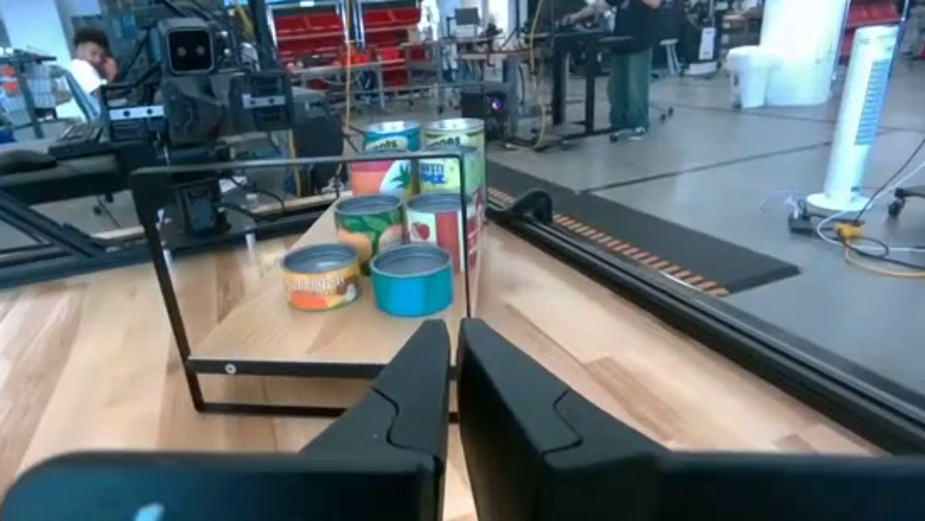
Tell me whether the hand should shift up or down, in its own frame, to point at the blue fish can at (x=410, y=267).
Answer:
Move the gripper down.
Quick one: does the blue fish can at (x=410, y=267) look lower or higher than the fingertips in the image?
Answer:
The blue fish can at (x=410, y=267) is higher in the image.
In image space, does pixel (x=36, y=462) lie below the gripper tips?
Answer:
Yes.
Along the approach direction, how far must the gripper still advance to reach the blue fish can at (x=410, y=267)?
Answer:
About 302mm, forward only.
